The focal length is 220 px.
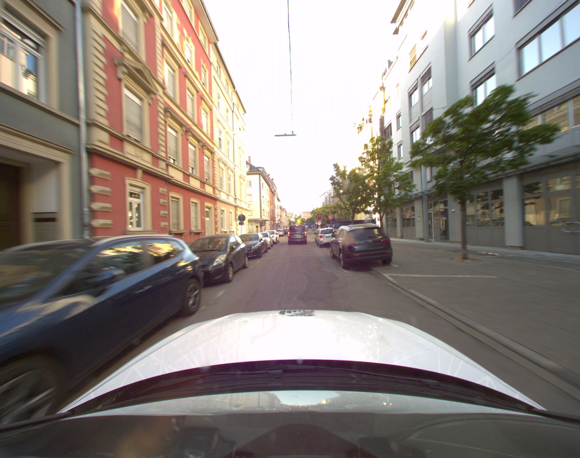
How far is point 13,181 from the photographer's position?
579 centimetres

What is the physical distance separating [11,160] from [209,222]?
11.4m

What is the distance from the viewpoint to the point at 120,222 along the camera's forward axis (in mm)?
7854

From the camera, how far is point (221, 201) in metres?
19.2

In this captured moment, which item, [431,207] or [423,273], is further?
[431,207]

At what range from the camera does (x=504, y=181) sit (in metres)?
10.4

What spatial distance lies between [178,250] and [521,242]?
546 inches

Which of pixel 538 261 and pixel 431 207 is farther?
pixel 431 207

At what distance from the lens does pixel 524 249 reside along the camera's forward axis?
9.76 meters

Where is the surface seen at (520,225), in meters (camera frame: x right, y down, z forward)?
(10.37, -0.08, 9.92)

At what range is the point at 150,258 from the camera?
3.23 m

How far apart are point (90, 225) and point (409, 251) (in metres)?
13.1

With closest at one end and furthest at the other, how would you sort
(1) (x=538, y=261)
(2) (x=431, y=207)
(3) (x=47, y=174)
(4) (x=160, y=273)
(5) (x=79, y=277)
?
(5) (x=79, y=277)
(4) (x=160, y=273)
(3) (x=47, y=174)
(1) (x=538, y=261)
(2) (x=431, y=207)

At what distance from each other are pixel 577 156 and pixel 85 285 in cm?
1360

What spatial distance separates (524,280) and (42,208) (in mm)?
12746

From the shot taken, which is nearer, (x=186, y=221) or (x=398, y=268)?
(x=398, y=268)

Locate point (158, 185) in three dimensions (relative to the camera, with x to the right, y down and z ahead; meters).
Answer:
(-6.34, -1.94, 10.14)

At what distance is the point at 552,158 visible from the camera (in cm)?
754

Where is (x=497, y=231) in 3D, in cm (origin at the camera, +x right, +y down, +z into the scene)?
(1045, 19, 1118)

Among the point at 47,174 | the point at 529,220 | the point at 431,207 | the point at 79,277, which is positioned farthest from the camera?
the point at 431,207

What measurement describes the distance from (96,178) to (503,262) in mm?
13466

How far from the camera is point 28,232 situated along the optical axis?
601 cm

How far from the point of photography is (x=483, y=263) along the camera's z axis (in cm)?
717
